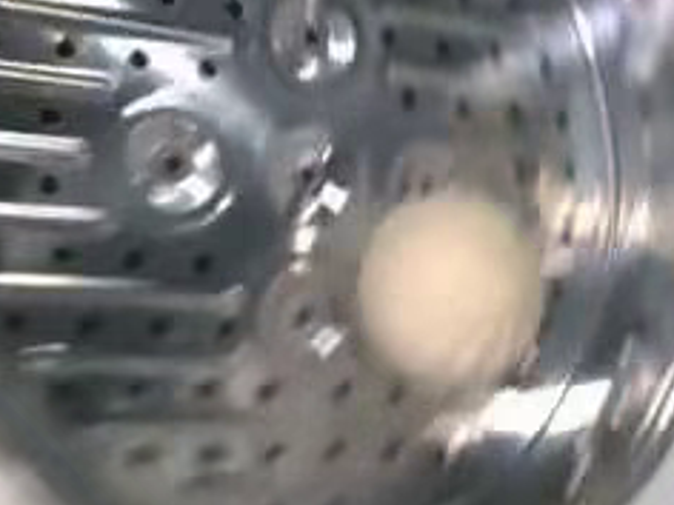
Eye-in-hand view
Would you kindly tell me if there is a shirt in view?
No, there isn't.
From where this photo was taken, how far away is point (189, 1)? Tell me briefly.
Approximately 0.343 m.
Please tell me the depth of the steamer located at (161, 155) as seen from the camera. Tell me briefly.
Around 0.333 m.
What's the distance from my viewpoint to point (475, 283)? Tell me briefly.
Depth: 0.346 m.
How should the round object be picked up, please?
Please grip it gently from both sides and lift it slowly, in case it is soft.
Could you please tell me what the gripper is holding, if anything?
The gripper doesn't appear to be holding anything in this view.
